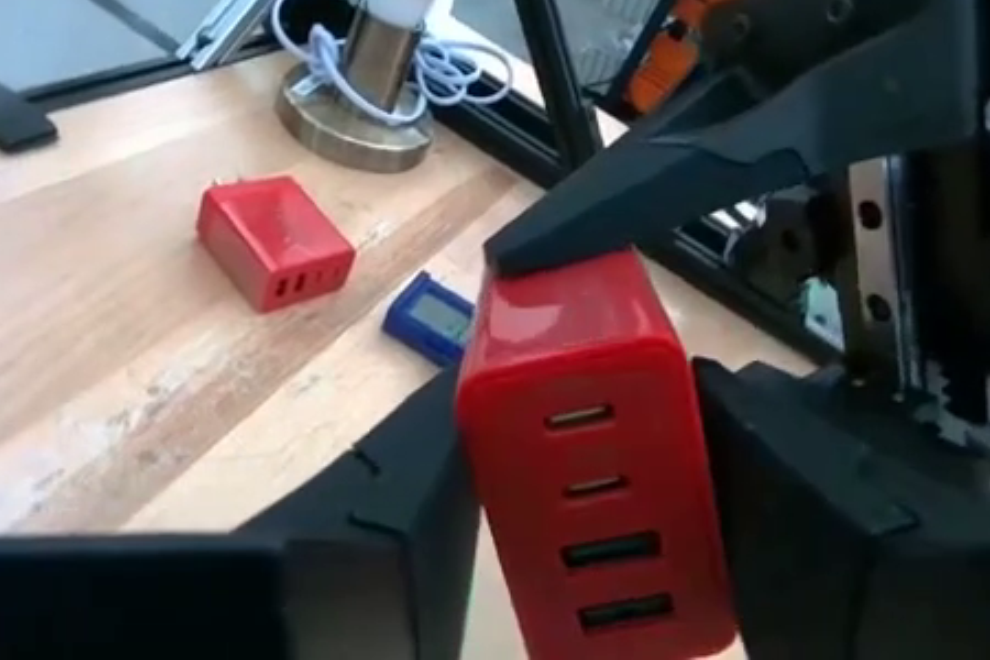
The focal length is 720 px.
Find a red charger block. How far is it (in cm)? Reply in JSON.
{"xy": [269, 234], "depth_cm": 30.2}
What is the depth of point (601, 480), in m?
0.083
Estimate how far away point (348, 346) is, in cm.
30.9
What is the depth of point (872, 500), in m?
0.064
